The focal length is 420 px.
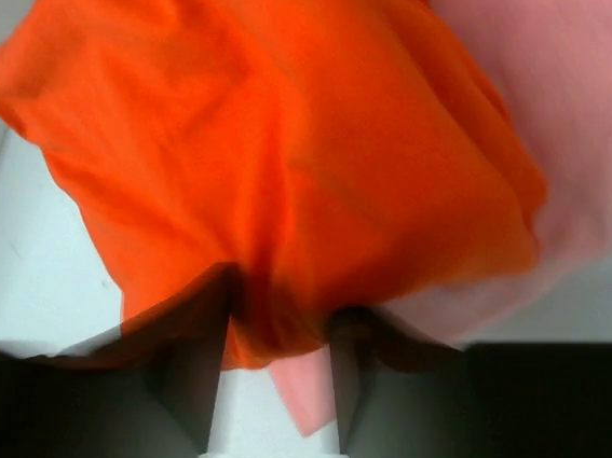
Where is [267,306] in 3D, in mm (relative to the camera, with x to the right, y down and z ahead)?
(-13, 25, 136)

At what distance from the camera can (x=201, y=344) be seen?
10.2 centimetres

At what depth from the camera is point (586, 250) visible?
0.141 meters

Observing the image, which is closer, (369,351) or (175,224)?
(369,351)

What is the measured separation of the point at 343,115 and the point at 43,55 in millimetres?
140

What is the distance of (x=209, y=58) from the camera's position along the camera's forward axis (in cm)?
14.2

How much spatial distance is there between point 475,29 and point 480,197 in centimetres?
7.2

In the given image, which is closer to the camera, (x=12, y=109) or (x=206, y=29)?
(x=206, y=29)

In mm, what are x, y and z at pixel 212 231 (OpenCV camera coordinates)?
(-32, 1, 141)

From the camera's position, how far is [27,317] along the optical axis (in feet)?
1.472

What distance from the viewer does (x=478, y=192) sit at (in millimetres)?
111

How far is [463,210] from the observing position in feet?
0.364

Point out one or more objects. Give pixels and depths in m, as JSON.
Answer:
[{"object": "pink t-shirt", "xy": [555, 95], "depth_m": 0.137}, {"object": "orange t-shirt", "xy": [275, 158], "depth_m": 0.128}]

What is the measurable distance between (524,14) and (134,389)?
0.155 meters

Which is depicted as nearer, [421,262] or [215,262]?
[421,262]

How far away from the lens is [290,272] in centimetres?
12.4

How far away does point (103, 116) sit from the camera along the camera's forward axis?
0.540 feet

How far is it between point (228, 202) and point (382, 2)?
0.247ft
